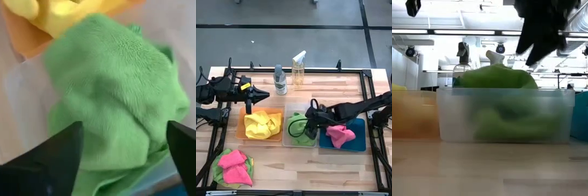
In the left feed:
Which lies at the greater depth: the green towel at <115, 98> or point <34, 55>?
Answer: Of the green towel at <115, 98> and point <34, 55>, the one farther from the camera is point <34, 55>.
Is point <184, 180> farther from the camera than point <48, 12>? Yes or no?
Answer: No
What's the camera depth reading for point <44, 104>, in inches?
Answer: Point <44, 104> appears at a camera distance of 11 in.
